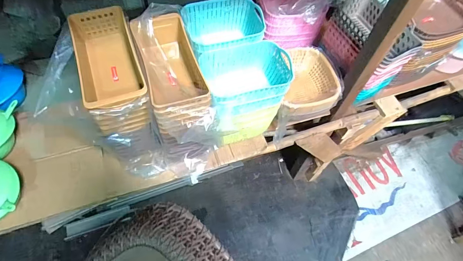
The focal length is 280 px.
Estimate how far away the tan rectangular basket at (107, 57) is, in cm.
71.2
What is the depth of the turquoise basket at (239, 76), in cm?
80.4
